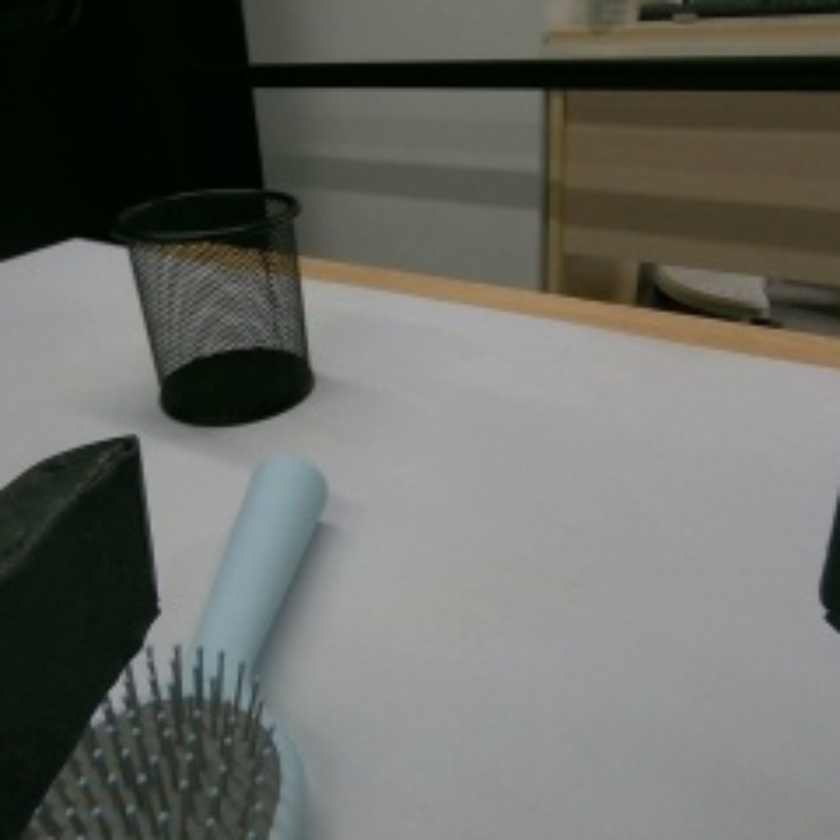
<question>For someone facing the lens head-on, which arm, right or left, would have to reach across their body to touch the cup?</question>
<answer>left</answer>
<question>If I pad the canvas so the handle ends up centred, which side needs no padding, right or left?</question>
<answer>right</answer>
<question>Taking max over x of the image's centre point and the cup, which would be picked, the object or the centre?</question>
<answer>the centre</answer>
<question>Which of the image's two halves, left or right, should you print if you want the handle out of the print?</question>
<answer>right</answer>
